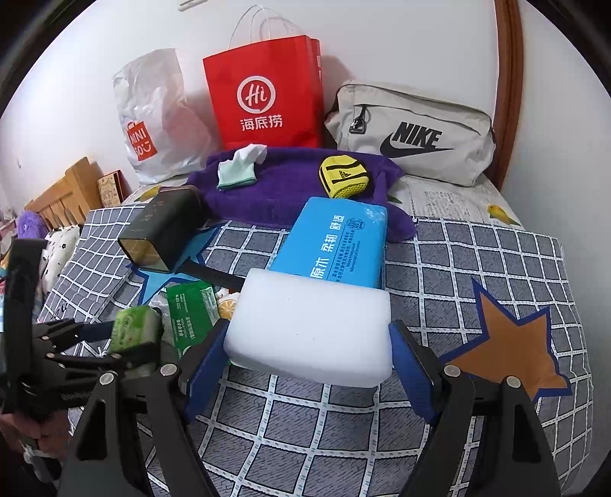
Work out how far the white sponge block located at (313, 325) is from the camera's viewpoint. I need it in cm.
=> Roughly 10.7 cm.
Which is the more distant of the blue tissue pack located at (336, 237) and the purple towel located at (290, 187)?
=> The purple towel.
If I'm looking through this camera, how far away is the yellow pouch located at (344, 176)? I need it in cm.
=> Roughly 35.6 cm.
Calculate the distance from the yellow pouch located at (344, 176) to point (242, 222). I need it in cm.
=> Roughly 17.4 cm.
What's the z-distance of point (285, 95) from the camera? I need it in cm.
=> Roughly 37.5 cm.
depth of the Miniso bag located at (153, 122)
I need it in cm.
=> Roughly 34.9 cm.
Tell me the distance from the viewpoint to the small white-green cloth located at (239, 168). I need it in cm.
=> Roughly 39.4 cm.
